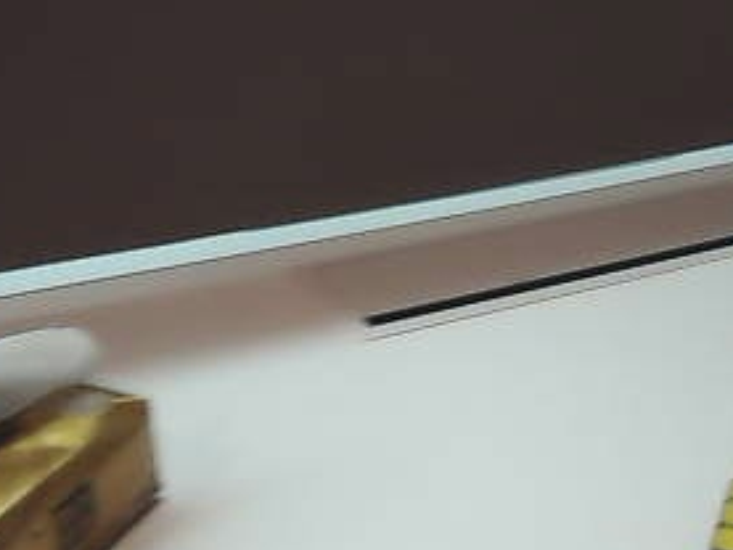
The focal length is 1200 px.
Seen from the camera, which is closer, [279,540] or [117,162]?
[279,540]

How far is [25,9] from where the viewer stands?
718mm

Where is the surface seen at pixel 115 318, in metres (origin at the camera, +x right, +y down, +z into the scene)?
(-0.154, 0.028, 0.766)

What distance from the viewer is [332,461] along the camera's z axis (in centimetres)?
62.1

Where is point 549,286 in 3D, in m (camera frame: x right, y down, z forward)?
(0.123, 0.007, 0.808)

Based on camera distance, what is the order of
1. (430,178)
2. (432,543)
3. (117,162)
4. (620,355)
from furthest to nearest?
(430,178) → (117,162) → (620,355) → (432,543)

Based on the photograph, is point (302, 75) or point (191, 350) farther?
point (302, 75)

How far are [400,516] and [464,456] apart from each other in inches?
2.43

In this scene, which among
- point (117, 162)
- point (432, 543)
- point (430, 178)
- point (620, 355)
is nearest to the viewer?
point (432, 543)

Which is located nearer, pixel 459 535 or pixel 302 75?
pixel 459 535

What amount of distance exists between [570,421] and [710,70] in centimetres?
42.5

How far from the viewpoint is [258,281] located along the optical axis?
81.4cm

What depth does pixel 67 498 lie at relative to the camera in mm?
517

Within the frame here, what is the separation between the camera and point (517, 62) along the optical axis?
87.6cm

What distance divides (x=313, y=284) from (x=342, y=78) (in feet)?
0.454

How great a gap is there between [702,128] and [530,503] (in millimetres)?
501

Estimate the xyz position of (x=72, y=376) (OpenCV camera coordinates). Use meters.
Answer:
(-0.132, 0.047, 0.561)

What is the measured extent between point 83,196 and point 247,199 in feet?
0.351

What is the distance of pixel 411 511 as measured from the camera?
1.897 feet

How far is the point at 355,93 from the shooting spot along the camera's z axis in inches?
32.66

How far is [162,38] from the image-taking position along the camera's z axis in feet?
2.490

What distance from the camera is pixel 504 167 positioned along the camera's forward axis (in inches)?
35.81

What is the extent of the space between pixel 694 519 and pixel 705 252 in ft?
1.085
